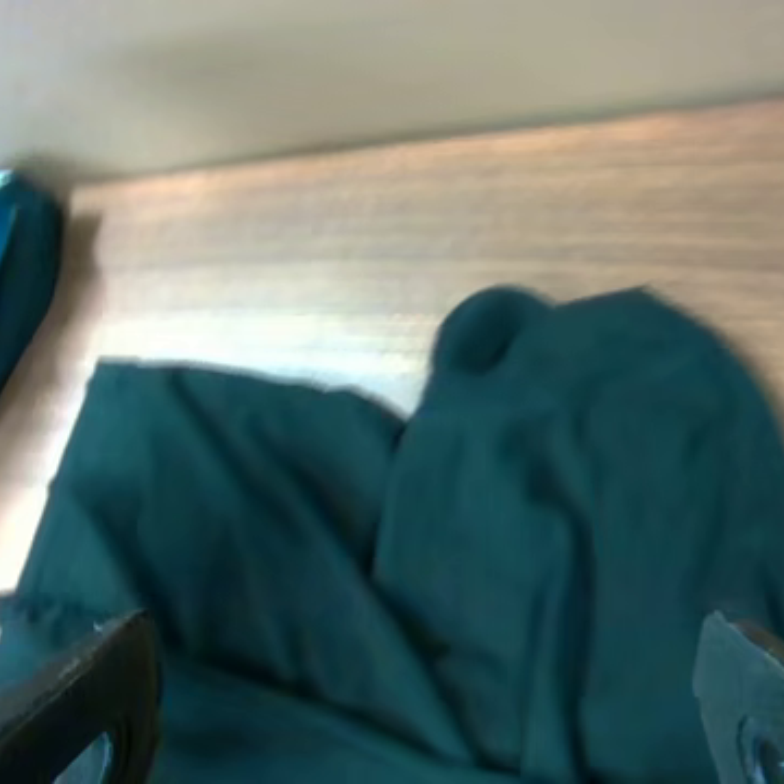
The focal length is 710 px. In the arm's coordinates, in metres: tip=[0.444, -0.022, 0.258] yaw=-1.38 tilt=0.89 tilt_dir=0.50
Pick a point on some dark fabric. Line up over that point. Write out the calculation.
Dark fabric: pixel (430, 584)
Where the gripper would land: (648, 682)
Gap right in the image ~ -0.107 m
Gap up in the image ~ 0.048 m
Image right, in the arm's axes = (cos(yaw), sin(yaw)) = (cos(-1.38), sin(-1.38)) = (0.190, -0.982)
Image up, in the arm's axes = (-sin(yaw), cos(yaw)) = (0.982, 0.190)
Move = gap right * image right + gap up * image up = -0.107 * (0.190, -0.982) + 0.048 * (0.982, 0.190) = (0.027, 0.114) m
New position = tip + move = (0.444, -0.022) + (0.027, 0.114) = (0.471, 0.092) m
Distance to move = sqrt(0.027**2 + 0.114**2) = 0.117 m
Lined up already (within 0.02 m)? 0.117 >= 0.02, so no
